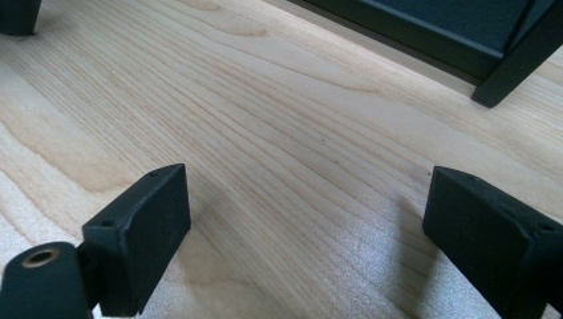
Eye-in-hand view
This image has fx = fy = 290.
the spot at 190,178 distance to camera - 14.8 cm
true distance the spot at 314,229 to the spot at 190,178 - 6.7 cm
range to the spot at 292,122 - 16.4 cm
sensor-to-spot at 333,108 distance - 17.0 cm
distance the spot at 353,160 to the spot at 292,122 - 4.0 cm
the spot at 353,160 observed depth - 15.4 cm
